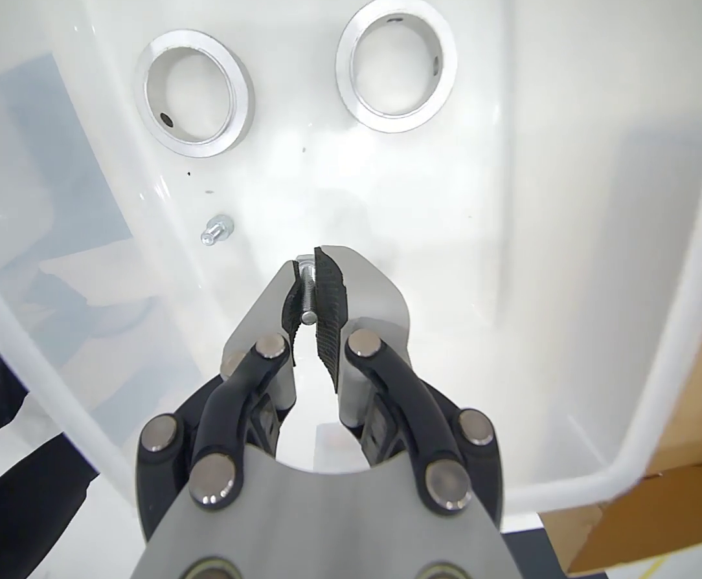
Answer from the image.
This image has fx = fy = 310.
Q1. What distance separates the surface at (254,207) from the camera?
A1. Around 15.8 centimetres

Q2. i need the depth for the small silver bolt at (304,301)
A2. Around 12.6 centimetres

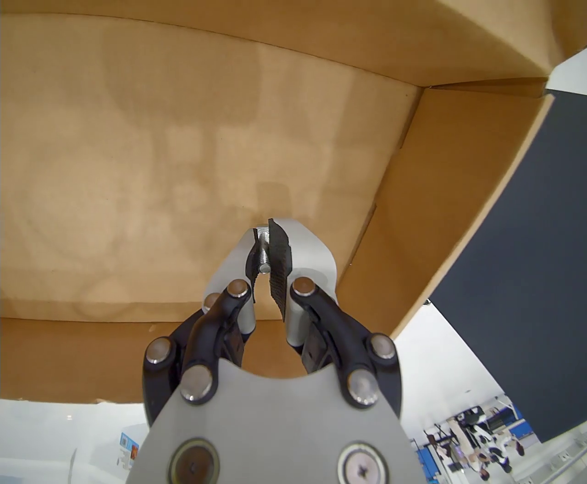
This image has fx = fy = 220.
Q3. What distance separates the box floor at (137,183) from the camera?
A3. Around 12.2 centimetres

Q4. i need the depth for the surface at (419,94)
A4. Around 11.7 centimetres

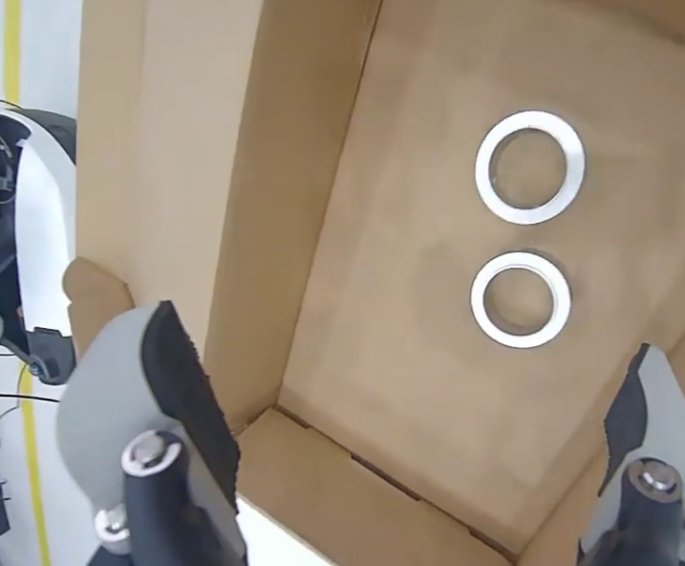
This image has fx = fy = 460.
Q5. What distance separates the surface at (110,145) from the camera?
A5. Around 42.0 centimetres

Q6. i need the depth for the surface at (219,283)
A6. Around 26.3 centimetres

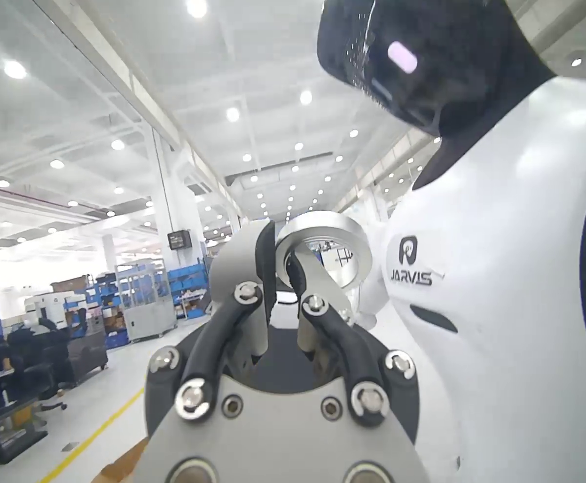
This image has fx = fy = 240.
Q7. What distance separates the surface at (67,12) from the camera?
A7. Around 232.2 centimetres

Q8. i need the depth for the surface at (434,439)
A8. Around 124.0 centimetres

